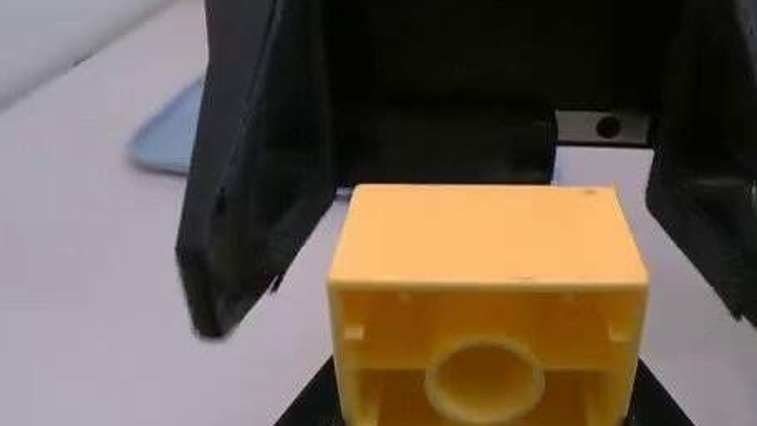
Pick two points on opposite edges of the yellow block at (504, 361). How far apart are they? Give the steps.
True size ≈ 3.1 cm
Opposite edges: (335, 361), (636, 361)
Apparent size = 636 - 335 = 301 px
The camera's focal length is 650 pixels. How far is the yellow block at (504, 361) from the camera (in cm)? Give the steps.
Depth = focal length * true size / apparent size = 650 * 3.1 / 301 = 6.7 cm
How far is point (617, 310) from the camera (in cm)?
6.4
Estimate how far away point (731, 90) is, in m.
0.10
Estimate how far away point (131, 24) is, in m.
0.81
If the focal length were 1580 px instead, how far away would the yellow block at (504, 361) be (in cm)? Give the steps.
Depth = focal length * true size / apparent size = 1580 * 3.1 / 301 = 16.3 cm
